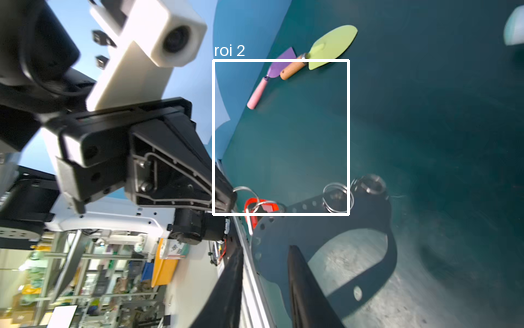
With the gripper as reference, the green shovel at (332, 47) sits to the right.
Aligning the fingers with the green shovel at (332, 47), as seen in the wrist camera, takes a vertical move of 9.3 cm up.
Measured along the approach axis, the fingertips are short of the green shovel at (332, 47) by 32.8 cm.
